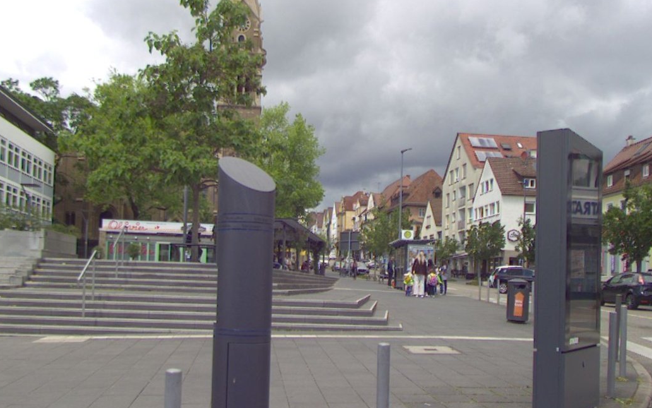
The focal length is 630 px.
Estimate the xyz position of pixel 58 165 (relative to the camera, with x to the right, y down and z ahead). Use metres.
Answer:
(-32.78, -4.58, 75.30)

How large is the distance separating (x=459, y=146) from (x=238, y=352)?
75.1 metres

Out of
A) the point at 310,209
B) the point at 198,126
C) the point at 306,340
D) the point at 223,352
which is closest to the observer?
the point at 223,352

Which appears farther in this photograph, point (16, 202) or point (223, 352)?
point (16, 202)

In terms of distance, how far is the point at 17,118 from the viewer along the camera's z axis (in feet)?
181

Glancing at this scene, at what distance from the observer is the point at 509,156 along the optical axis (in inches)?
3060

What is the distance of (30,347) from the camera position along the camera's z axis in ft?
32.6

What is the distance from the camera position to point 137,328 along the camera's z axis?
472 inches

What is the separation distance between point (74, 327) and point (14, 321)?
130 centimetres

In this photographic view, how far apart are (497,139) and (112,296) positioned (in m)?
72.8

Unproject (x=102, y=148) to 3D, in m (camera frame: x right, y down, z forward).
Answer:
(-6.50, -1.55, 18.00)

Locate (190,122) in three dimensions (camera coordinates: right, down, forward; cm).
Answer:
(-369, -209, 1695)

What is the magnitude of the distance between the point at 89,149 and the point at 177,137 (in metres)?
3.02

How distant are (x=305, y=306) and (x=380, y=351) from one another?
3.81 metres

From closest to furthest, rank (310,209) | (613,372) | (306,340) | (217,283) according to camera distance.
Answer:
(613,372) → (306,340) → (217,283) → (310,209)

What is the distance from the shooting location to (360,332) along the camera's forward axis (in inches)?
493

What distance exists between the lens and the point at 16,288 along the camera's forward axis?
1426 cm

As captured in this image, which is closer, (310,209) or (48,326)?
(48,326)

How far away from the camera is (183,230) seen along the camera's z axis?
60.0 metres

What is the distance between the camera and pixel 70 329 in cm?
1185

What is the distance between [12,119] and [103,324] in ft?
160

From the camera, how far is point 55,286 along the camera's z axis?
14873mm

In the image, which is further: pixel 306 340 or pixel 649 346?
pixel 649 346
